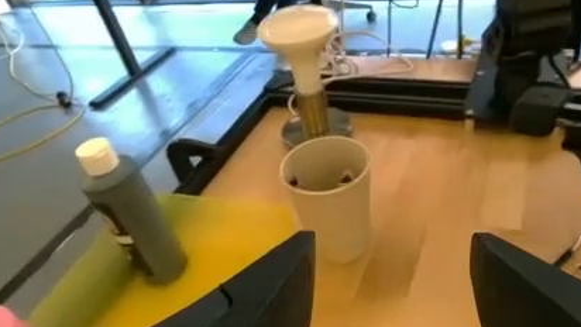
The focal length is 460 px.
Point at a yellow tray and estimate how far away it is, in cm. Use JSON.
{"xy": [226, 245], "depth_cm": 49.4}
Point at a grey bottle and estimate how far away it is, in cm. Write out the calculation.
Position in the image: (126, 209)
Endpoints: (110, 222), (154, 195)
Apparent size = √((154 - 110)² + (222 - 195)²) = 52 px
True size ≈ 4.4 cm
Distance from the camera = focal length × true size / apparent size = 460 × 4.4 / 52 = 38.9 cm
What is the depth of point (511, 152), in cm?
56.0
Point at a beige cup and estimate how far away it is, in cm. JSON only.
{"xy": [327, 196], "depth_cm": 38.8}
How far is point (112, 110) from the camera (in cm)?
259.2
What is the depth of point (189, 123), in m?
2.370
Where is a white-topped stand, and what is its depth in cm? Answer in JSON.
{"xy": [303, 55], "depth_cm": 53.2}
